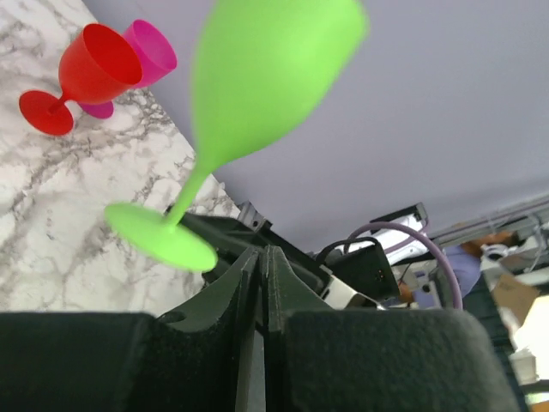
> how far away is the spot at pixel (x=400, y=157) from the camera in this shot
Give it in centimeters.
Roughly 73.7 centimeters.
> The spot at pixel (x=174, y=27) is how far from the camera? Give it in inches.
Roughly 26.8 inches.
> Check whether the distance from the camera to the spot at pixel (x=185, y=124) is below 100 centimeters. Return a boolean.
True
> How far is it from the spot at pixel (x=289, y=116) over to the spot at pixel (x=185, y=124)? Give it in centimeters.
Roughly 64.8 centimeters.
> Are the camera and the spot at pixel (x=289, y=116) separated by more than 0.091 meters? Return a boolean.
True
